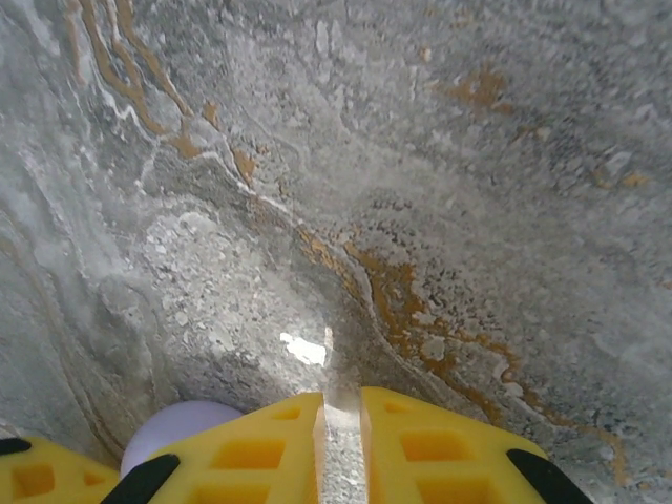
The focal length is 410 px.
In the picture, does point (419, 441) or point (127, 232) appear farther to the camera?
point (127, 232)

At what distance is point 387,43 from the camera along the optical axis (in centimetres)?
7.0

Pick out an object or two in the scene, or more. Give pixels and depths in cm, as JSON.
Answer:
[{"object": "case", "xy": [179, 425], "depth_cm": 9.9}]

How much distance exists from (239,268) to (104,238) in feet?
0.14

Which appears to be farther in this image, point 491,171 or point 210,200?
point 210,200

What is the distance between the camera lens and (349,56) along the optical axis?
2.88 inches

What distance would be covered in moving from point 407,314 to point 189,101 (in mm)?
65

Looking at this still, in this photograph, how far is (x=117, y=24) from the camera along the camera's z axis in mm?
88

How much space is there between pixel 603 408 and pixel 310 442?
0.180 ft

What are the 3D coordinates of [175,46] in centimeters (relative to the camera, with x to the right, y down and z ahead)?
(-3.4, -4.3, 8.5)

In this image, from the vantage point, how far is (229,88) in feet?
0.27

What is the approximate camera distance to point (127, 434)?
0.434 feet

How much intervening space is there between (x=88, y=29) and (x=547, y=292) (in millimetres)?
111

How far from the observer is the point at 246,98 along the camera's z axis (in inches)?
3.25

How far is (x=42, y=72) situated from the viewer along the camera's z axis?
0.10 meters

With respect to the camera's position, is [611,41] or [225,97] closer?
[611,41]

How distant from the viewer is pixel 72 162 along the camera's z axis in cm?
10.5

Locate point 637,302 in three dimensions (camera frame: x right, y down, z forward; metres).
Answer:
(0.051, 0.009, 0.069)
